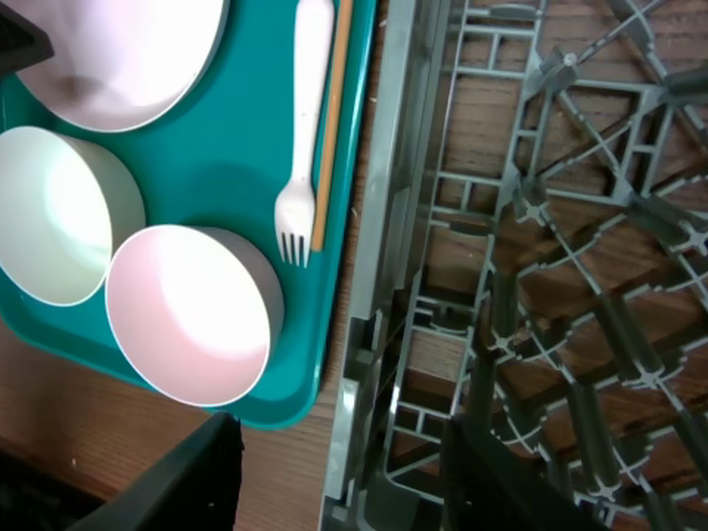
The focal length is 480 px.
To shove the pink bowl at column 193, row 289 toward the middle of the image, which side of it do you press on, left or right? Left.
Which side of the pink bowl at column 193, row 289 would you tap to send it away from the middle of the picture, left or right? Right.
